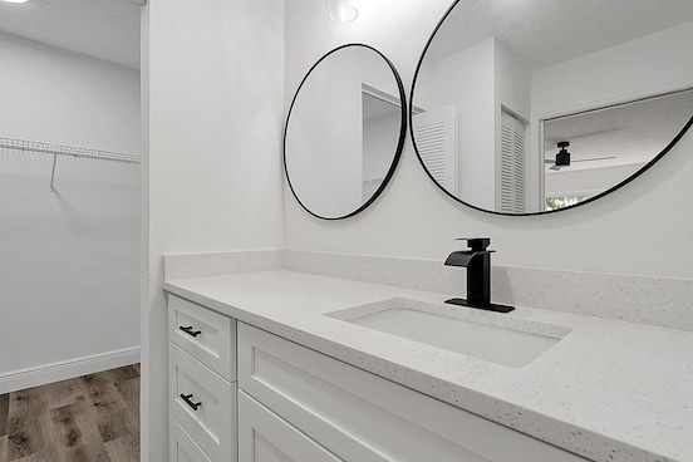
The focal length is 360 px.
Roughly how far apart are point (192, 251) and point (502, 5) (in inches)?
55.2

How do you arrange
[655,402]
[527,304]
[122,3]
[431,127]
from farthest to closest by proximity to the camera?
[122,3], [431,127], [527,304], [655,402]

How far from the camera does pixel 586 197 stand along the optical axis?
0.95 meters

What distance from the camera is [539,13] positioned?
3.41ft

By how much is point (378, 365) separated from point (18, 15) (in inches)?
117

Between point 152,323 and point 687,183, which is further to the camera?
point 152,323

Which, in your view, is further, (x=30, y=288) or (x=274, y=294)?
(x=30, y=288)

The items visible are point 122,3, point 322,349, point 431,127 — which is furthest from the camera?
point 122,3

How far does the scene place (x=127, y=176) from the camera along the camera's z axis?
9.06 feet

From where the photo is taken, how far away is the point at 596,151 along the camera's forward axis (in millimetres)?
945

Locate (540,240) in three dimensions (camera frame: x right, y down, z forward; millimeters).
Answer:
(538, 27, 1026)

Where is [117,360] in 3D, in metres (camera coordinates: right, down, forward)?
(-1.78, 1.01, 2.69)

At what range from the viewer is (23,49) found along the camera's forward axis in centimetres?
235

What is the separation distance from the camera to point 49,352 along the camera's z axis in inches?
94.7

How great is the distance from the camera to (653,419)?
430 mm

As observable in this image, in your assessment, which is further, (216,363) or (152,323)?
(152,323)

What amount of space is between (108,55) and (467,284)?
3027 mm

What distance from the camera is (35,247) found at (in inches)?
93.3

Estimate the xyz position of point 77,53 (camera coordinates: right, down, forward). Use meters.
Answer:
(-1.97, -1.30, 2.57)

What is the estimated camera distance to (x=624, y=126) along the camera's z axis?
91cm

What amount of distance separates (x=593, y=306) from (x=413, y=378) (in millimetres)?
624

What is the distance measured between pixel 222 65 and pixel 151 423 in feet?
5.00

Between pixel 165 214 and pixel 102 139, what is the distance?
1795 mm
